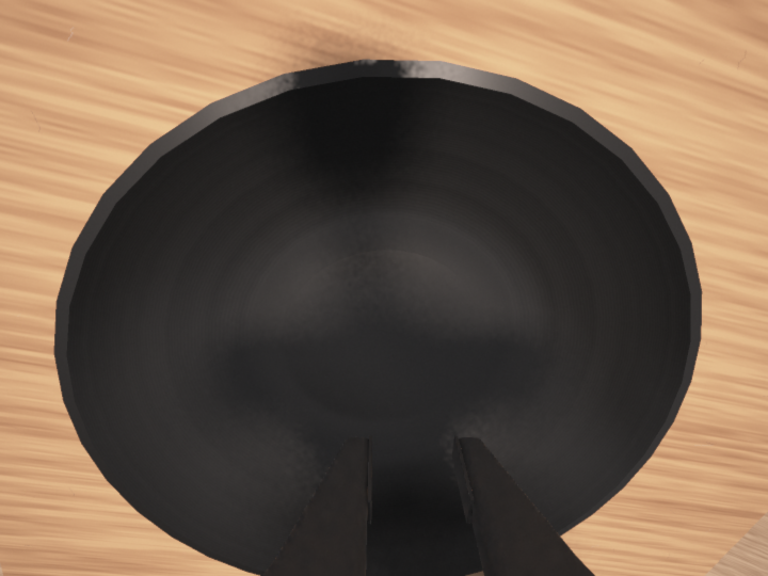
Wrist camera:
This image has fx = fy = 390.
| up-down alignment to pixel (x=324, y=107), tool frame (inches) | up by 3 |
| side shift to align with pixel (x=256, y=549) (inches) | left by 2 |
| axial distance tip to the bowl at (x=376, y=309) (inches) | 2 |
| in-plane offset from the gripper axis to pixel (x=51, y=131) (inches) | left by 4, then up by 3 |
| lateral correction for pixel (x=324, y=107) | left |
